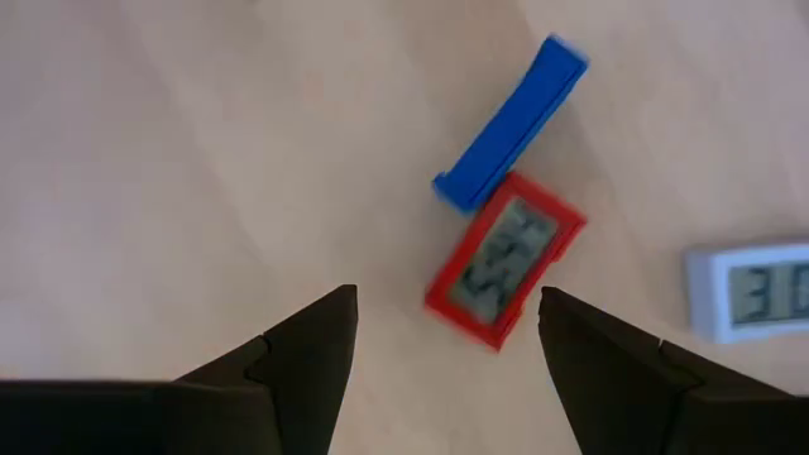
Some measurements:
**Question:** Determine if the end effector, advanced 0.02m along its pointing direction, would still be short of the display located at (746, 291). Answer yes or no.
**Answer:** yes

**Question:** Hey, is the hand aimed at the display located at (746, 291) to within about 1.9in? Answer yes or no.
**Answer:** no

